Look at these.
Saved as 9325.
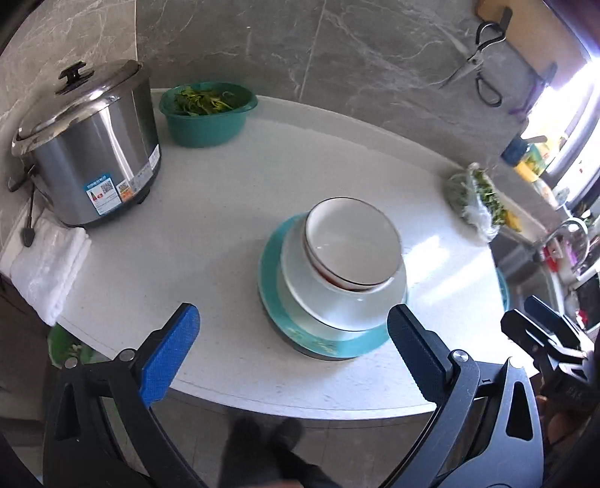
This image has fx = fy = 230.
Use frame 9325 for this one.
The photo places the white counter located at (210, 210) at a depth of 341 mm.
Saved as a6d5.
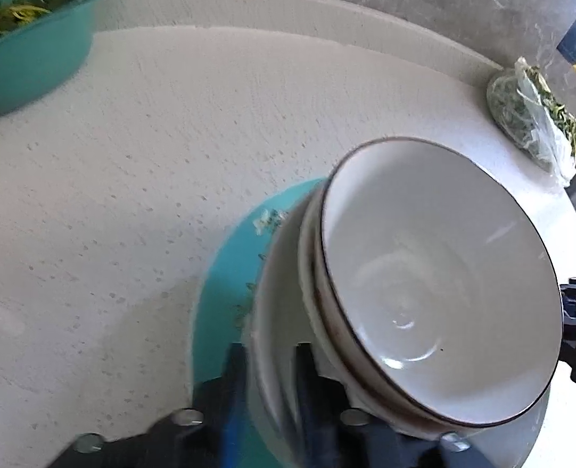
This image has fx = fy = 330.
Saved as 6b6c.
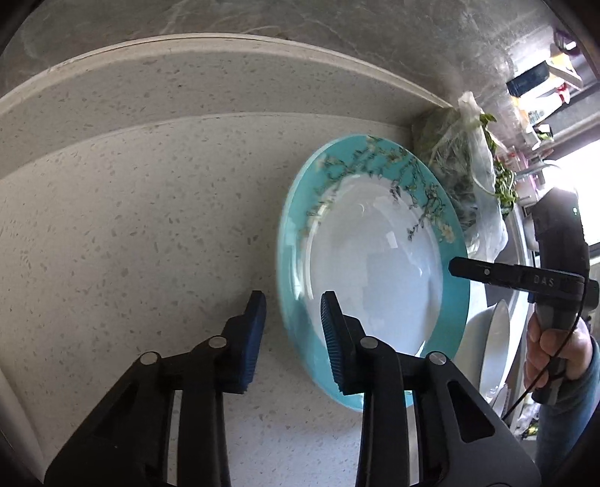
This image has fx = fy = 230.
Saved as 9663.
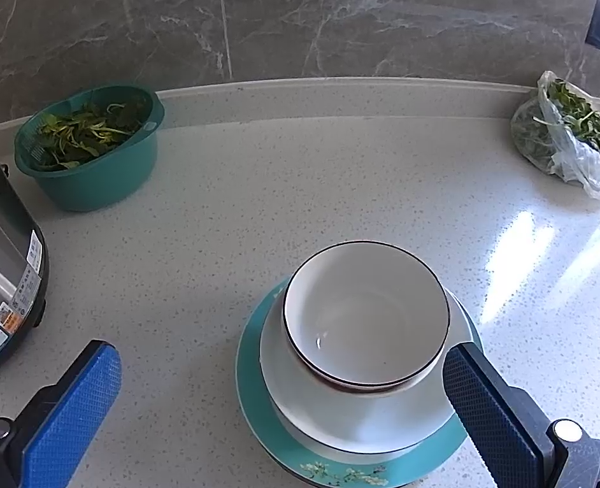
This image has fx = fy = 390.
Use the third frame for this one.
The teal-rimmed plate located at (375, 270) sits 173 mm from the camera.
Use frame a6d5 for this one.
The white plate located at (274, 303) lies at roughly 109 mm from the camera.
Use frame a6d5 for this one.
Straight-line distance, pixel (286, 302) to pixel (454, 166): 106 mm.
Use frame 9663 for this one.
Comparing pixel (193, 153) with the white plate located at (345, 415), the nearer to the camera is the white plate located at (345, 415).
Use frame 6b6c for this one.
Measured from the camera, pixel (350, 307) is 154 mm away.
